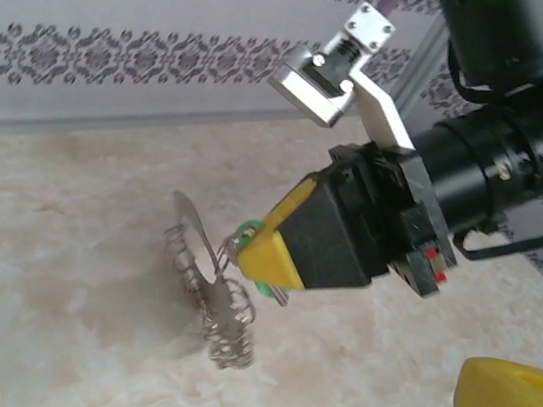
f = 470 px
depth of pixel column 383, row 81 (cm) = 86.1
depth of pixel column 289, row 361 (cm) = 41.6
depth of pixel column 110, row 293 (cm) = 39.1
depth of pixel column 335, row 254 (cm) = 24.1
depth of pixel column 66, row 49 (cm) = 49.0
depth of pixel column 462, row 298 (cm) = 57.2
